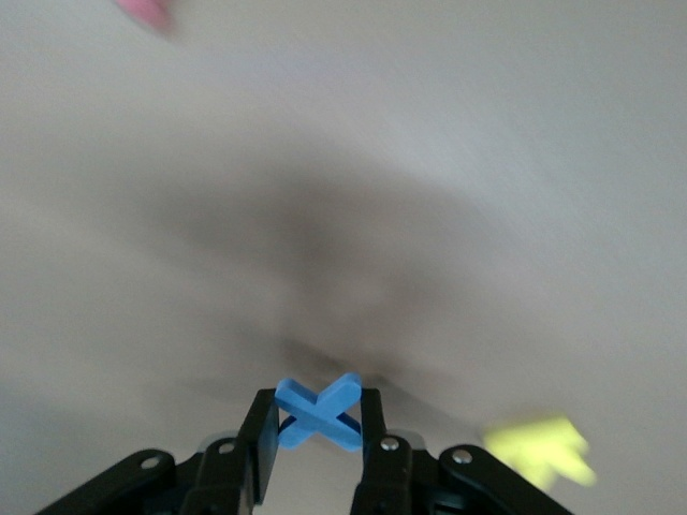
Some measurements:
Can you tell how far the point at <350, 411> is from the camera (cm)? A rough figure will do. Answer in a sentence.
The depth is 16 centimeters.
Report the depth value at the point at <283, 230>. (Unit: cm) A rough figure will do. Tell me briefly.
Maybe 15 centimeters.
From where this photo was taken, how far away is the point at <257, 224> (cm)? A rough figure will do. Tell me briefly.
Roughly 15 centimeters.
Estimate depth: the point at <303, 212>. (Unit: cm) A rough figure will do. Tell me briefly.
Approximately 15 centimeters.
